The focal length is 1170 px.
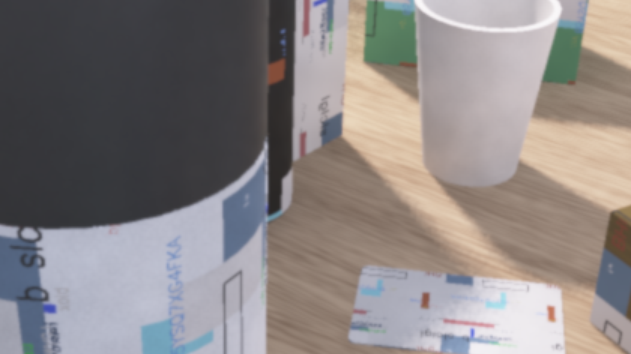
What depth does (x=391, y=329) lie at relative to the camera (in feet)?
1.535

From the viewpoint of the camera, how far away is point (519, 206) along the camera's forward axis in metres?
0.554

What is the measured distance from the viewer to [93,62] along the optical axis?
0.745 ft

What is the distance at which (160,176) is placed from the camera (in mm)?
245

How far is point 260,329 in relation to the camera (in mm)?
302

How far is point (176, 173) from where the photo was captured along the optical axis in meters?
0.248

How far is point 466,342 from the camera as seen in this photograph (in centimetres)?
46.2
